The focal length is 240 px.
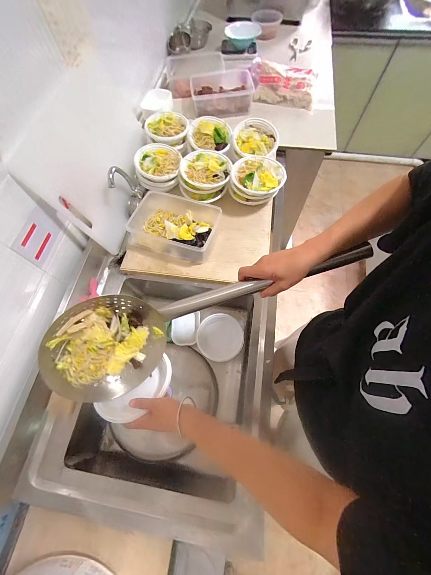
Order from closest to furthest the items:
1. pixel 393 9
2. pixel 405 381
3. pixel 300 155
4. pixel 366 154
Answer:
pixel 405 381 → pixel 300 155 → pixel 393 9 → pixel 366 154

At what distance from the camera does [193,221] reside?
79.4cm

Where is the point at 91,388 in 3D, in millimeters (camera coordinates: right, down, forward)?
(-242, 195, 466)

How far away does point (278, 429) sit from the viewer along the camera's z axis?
754 millimetres

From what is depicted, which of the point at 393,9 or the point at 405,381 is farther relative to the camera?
the point at 393,9

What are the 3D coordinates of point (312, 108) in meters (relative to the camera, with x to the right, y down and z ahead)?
(0.444, -0.823, 1.101)

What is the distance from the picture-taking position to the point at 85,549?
1.748 feet

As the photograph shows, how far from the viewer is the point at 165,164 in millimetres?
810

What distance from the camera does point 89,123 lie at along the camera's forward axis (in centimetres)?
81.3

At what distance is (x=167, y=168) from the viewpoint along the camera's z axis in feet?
2.664

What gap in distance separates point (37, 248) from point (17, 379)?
0.359 metres

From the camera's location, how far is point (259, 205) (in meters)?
0.803

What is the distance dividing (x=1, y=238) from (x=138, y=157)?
0.461 metres

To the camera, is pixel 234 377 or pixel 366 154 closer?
pixel 234 377

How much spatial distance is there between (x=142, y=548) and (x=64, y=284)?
2.312 feet

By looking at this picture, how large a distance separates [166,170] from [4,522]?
1047 millimetres

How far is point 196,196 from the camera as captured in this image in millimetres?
816

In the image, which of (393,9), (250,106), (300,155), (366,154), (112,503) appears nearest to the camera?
(112,503)

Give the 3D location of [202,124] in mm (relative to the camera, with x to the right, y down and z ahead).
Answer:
(-48, -595, 875)

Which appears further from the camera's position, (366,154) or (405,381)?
(366,154)

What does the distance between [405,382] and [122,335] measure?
0.450m

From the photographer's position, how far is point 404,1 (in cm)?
120.9

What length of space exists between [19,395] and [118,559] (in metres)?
0.462
